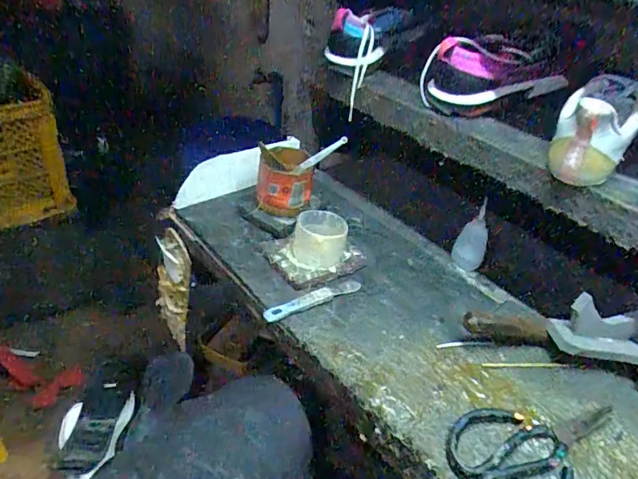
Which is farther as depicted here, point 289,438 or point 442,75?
point 442,75

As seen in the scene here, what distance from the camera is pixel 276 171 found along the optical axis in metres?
0.674

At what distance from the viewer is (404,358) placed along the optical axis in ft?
1.696

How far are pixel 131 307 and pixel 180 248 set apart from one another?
16.1 cm

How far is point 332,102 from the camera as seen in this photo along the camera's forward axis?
0.735 meters

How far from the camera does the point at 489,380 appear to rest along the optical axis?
49.2 cm

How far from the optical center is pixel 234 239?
26.93 inches

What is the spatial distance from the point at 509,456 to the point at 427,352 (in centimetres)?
13.7

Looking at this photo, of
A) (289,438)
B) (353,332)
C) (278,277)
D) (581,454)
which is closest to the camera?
(581,454)

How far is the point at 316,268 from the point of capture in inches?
23.69

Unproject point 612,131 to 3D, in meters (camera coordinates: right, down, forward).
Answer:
(0.274, -0.100, 0.432)

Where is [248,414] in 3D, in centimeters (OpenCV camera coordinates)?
(-7.7, 19.1, 50.5)

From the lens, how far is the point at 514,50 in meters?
0.542

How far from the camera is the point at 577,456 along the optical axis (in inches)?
16.59

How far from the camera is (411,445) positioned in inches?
17.01

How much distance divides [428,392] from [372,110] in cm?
39.7

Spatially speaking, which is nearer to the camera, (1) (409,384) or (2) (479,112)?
(1) (409,384)

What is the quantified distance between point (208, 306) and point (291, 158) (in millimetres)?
250

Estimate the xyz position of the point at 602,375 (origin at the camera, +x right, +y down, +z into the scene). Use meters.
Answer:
(0.303, 0.145, 0.495)

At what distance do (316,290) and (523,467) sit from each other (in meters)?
0.284

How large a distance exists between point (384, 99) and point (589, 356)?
1.342ft

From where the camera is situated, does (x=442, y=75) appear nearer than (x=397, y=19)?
Yes

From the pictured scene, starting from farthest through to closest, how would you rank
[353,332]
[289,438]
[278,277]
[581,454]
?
1. [278,277]
2. [353,332]
3. [289,438]
4. [581,454]
